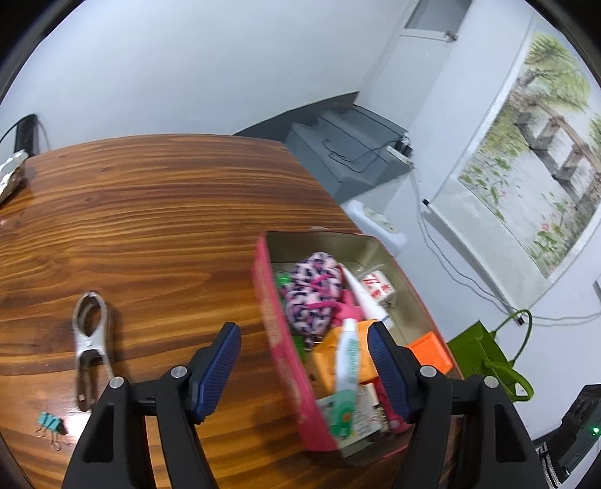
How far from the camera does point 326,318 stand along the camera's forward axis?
194 mm

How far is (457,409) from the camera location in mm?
58

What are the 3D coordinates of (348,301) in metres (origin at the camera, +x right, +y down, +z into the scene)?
(0.045, 0.036, 0.226)

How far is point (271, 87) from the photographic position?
133.3 cm

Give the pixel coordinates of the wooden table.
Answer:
[150,211]

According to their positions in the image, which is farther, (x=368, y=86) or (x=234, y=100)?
(x=368, y=86)

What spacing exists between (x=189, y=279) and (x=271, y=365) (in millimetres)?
131

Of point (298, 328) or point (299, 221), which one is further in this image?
point (299, 221)

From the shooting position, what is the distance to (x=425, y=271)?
1.162 metres

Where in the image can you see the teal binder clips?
(51, 425)

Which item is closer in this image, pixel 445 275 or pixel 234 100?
pixel 445 275

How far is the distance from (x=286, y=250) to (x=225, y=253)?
7.8 centimetres

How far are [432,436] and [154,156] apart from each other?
0.567 meters

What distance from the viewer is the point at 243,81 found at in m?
1.220

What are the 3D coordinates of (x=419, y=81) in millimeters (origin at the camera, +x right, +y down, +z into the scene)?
(777, -1234, 1043)

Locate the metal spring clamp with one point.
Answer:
[90, 346]

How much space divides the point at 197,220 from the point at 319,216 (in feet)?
0.712

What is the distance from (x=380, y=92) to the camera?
4.489 ft

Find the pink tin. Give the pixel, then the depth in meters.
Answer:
(278,339), 0.193 meters

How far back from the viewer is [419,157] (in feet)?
3.726

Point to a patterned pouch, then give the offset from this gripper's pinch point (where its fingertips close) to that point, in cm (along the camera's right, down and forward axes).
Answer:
(312, 297), offset (0.8, -0.6, 6.8)

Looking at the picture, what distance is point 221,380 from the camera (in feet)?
0.269
